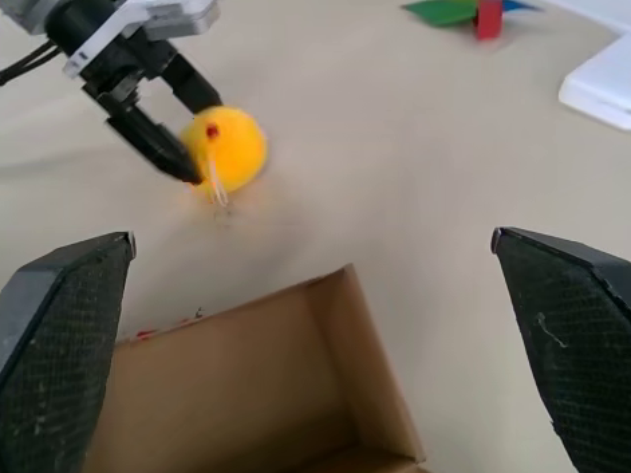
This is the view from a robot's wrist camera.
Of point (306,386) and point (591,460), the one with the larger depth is point (306,386).
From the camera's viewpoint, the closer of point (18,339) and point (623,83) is point (18,339).
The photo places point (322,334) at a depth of 28.5 cm.
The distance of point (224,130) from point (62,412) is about 30.6 cm.
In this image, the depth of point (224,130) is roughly 35.8 cm.
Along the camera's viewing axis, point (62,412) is 7.0 cm out.
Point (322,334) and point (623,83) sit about 46.7 cm from each other.
